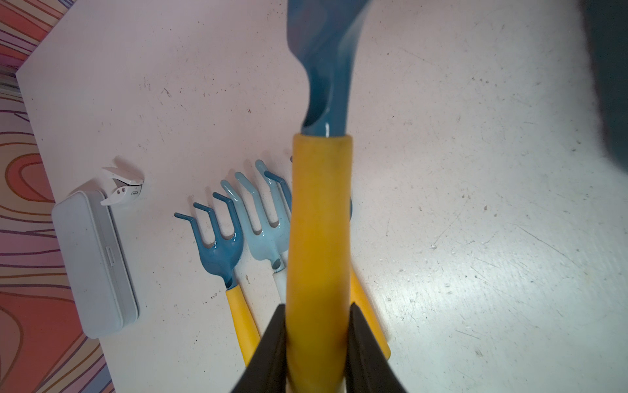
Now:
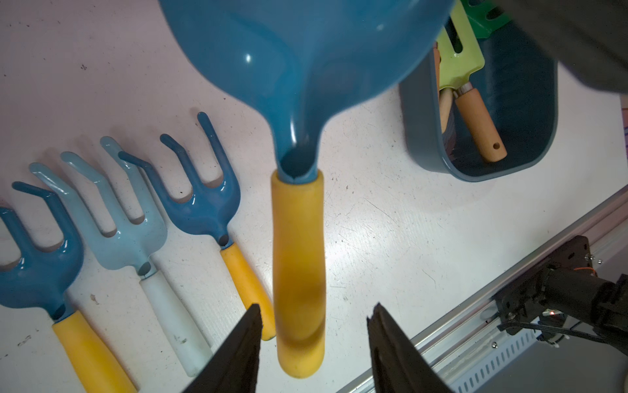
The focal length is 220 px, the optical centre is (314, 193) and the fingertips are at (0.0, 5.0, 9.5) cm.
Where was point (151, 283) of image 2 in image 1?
[279, 277]
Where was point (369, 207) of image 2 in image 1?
[524, 237]
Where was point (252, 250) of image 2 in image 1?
[363, 266]
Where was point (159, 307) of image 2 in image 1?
[283, 297]
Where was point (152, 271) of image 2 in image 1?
[281, 267]
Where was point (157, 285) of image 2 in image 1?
[283, 280]
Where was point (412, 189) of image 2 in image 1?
[620, 217]
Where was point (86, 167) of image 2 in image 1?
[247, 182]
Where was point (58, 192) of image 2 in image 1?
[233, 199]
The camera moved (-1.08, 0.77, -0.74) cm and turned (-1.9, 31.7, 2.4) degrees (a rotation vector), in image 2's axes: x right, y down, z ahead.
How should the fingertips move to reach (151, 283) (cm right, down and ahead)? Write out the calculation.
Match in image 1: (279, 277)
Lens distortion: small
Corrected for the turn = (279, 277) rotated by (1.9, -31.7, -2.4) degrees = (132, 297)
Shift in x = 132 - 151 = -19 px
Pixels from centre = 132 - 314 = -182 px
Depth = (focal length * move right - pixels from centre * move ahead) / shift = (220 * (-1.08) - (-182) * (-0.74)) / (-19) = (-237.6 - 134.68) / (-19) = -372.28 / (-19) = 19.6 cm
Right of the camera ≈ -14.6 cm
Down from the camera ≈ 7.5 cm
Offset = (right, down, depth) - fingertips = (-14.6, 7.5, 19.6) - (0.0, 5.0, 9.5) = (-14.6, 2.5, 10.1) cm
Would closing now pinch that exact spot? no
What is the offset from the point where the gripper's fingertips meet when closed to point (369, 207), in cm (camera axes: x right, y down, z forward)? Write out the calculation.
Match in image 1: (524, 237)
Lens distortion: small
Corrected for the turn = (524, 237) rotated by (1.9, -31.7, -2.4) degrees = (361, 215)
Shift in x = 361 - 369 = -8 px, too small to triangulate
Depth by eye ≈ 26.6 cm
Right of the camera ≈ 6.7 cm
Down from the camera ≈ 1.5 cm
Offset = (right, down, depth) - fingertips = (6.7, 1.5, 26.6) - (0.0, 5.0, 9.5) = (6.7, -3.5, 17.1) cm
Would closing now pinch that exact spot? no
